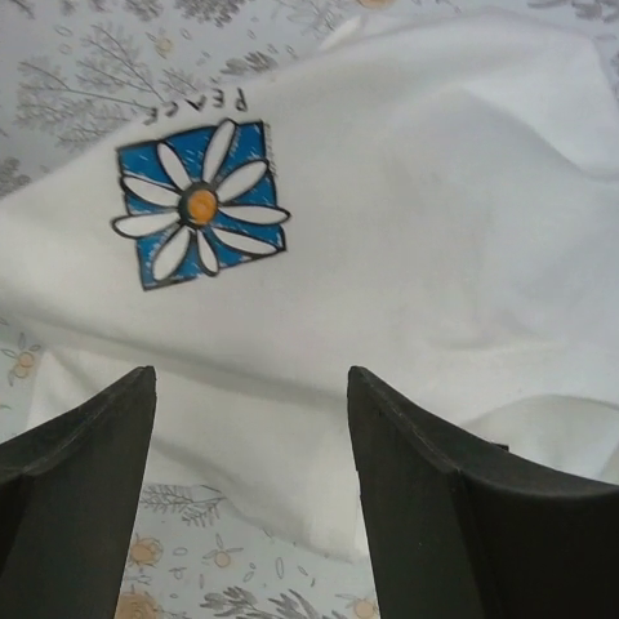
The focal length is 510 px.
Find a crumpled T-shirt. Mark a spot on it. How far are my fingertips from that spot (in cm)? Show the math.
Where the fingertips would meet: at (249, 380), depth ≈ 14.9 cm
Crumpled T-shirt: at (461, 232), depth ≈ 25.4 cm
Ahead = object depth - fingertip depth = 25.4 - 14.9 = 10.5 cm
Right of the fingertips ≈ 10.5 cm
Down from the fingertips ≈ -6.1 cm
Total distance = √(ahead² + right² + down²) = √(10.5² + 10.5² + (-6.1)²) = 16.1 cm
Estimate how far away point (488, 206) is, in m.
0.254
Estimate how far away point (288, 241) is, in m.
0.256
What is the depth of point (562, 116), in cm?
27.9
